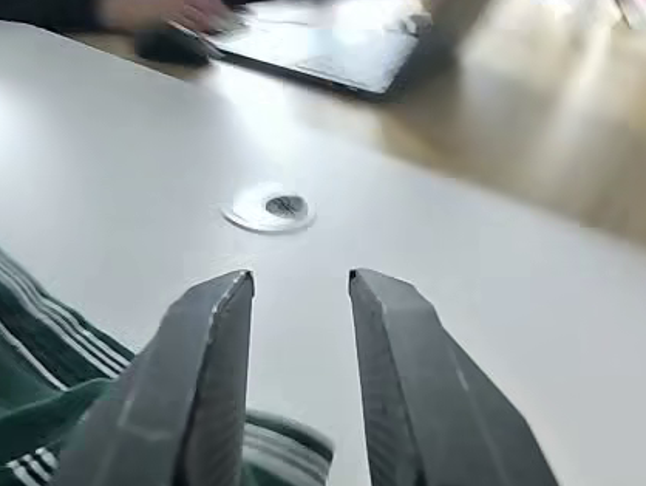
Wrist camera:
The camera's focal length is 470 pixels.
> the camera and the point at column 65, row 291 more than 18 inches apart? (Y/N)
N
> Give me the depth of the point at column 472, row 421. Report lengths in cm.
6.1 centimeters
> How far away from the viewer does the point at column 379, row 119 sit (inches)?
19.0 inches
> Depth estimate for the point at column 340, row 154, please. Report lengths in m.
0.401 meters
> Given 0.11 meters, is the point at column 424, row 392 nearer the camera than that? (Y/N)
Y
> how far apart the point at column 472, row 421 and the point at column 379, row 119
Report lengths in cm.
44.8 centimeters
